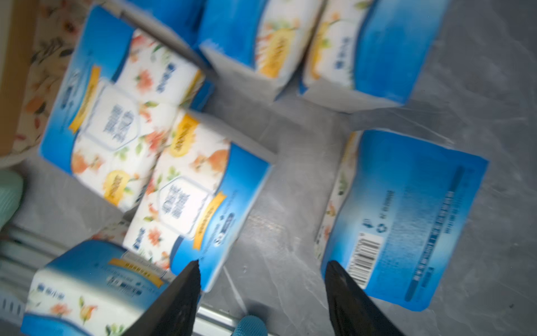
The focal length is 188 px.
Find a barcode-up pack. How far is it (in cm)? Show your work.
Pixel: (408, 217)
Endpoints: (376, 298), (427, 142)
Span in the image = √((427 - 376)² + (298 - 142)²) = 164 px
Real span ≈ 12.7 cm
Distance = focal length × real span / span in the image = 188 × 12.7 / 164 = 14.6 cm
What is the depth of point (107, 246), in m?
0.188
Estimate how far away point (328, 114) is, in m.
0.210
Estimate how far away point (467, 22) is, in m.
0.190
